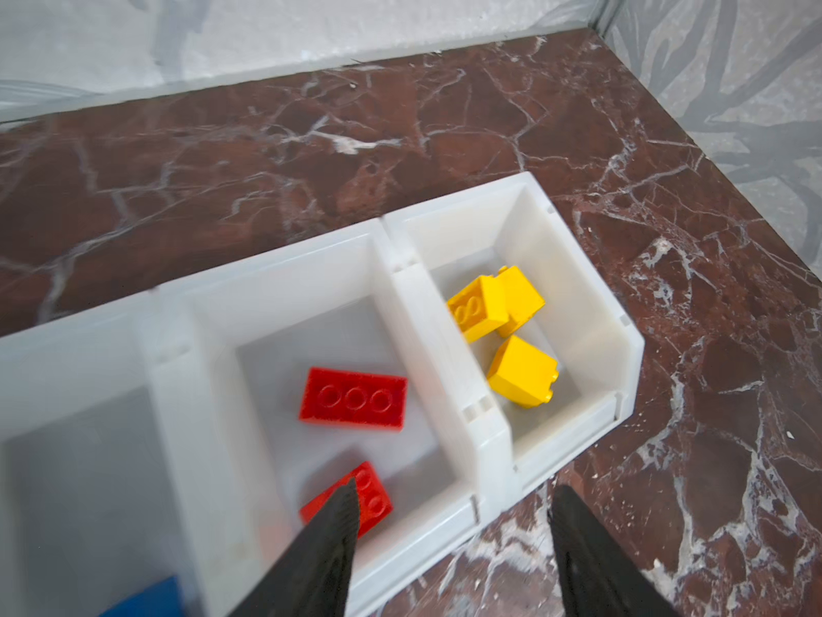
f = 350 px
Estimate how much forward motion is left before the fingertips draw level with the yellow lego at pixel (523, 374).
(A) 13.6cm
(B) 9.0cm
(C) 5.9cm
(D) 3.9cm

(A) 13.6cm

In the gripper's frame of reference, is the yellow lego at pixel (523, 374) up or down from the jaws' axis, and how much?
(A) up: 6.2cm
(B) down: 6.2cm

(B) down: 6.2cm

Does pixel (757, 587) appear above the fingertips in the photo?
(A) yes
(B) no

(B) no

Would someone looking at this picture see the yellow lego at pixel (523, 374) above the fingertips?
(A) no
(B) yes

(B) yes

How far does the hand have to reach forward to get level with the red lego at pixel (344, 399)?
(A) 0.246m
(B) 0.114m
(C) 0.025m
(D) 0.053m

(B) 0.114m

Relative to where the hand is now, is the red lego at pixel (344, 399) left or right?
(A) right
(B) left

(B) left

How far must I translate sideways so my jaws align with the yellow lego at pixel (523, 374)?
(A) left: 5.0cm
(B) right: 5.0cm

(B) right: 5.0cm

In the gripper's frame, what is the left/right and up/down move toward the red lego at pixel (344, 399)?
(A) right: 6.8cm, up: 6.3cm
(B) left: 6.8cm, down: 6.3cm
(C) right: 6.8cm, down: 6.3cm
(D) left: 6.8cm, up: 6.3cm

(B) left: 6.8cm, down: 6.3cm

